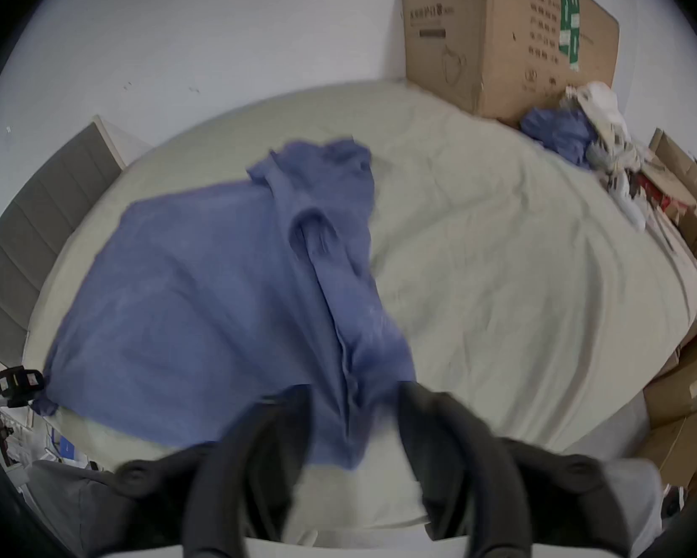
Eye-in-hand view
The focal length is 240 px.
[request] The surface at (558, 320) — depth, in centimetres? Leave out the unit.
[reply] 15.7
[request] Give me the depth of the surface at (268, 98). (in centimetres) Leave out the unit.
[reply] 78.6
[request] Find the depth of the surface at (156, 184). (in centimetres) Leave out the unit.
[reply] 44.4
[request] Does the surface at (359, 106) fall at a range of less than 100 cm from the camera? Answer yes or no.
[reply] yes
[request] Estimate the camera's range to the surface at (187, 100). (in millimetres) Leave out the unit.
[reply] 728
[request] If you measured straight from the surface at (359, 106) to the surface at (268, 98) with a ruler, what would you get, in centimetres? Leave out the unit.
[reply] 55.9
